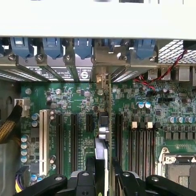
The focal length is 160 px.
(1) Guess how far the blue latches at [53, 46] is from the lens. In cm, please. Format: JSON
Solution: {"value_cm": 10.1}
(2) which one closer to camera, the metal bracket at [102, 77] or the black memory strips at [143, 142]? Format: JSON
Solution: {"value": "metal bracket"}
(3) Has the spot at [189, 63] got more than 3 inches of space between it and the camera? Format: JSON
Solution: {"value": true}
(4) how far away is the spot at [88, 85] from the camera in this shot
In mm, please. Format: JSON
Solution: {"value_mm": 226}
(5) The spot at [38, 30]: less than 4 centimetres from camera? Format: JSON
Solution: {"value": false}
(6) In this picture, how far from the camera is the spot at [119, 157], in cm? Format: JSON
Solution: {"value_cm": 22.2}
